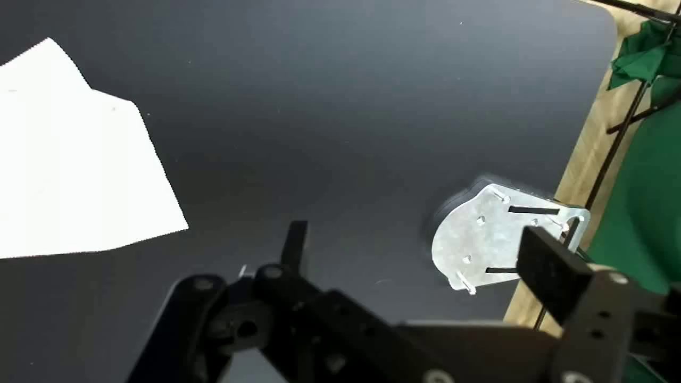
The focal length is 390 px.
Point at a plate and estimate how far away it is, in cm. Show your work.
Location: (473, 234)
Edge pixels: (431, 258), (554, 202)
Size in pixels = sqrt((554 - 431)^2 + (258 - 202)^2) = 135 px
Real size: about 21.2 cm
Depth = focal length * real size / size in pixels = 390 * 21.2 / 135 = 61.2 cm
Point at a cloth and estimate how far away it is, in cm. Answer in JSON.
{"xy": [69, 170], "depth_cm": 43.7}
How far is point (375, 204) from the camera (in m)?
0.561
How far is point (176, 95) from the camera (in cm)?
43.6
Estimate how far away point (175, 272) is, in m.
0.525
